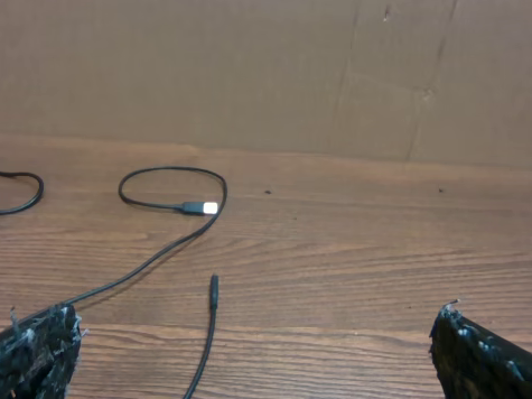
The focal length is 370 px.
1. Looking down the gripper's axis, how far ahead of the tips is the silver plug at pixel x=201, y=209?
About 31.4 centimetres, forward only.
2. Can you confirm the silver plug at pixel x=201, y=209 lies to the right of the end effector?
No.
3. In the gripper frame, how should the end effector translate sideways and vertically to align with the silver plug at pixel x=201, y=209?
Move the gripper 7.3 centimetres left and 13.1 centimetres down.
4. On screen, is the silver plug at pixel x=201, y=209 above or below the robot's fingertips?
In the picture, the silver plug at pixel x=201, y=209 is above the robot's fingertips.
